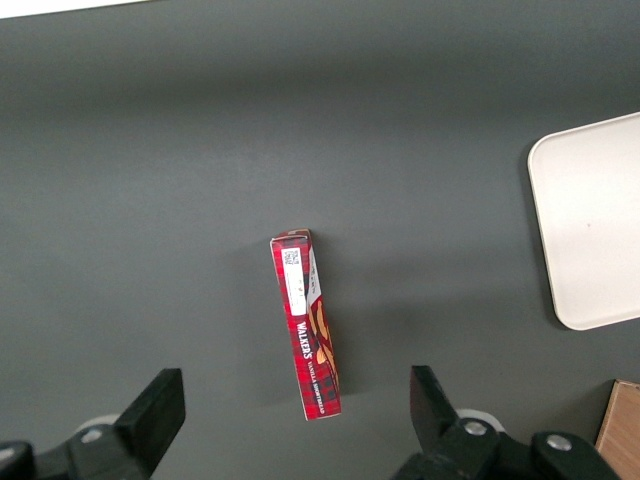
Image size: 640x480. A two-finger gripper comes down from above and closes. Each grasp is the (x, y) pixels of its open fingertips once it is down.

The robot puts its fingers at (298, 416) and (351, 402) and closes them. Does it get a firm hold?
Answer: No

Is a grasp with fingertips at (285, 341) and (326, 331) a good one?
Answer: Yes

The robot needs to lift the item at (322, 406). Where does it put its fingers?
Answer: [[282, 330], [325, 323]]

